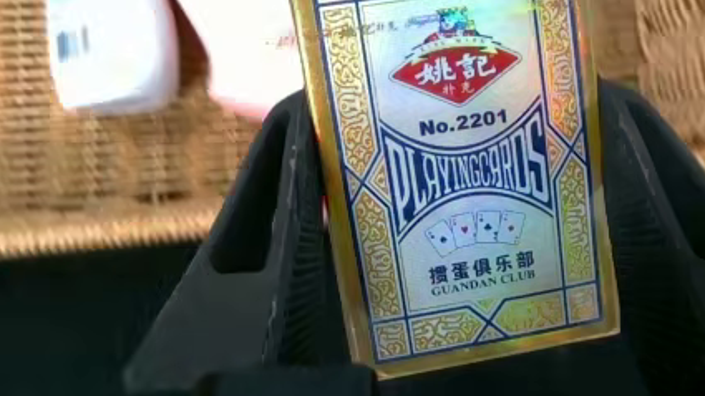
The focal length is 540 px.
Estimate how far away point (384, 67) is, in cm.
10.9
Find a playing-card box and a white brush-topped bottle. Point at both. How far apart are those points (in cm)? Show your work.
Playing-card box: pixel (442, 14), depth ≈ 10.9 cm
White brush-topped bottle: pixel (110, 22), depth ≈ 18.7 cm
Gap in the image plane ≈ 11.3 cm
Depth gap = 18.7 − 10.9 = 7.8 cm
Distance = √(gap in the image plane² + depth gap²) = √(11.3² + 7.8²) = 13.7 cm
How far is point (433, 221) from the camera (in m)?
0.11
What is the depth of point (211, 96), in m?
0.22
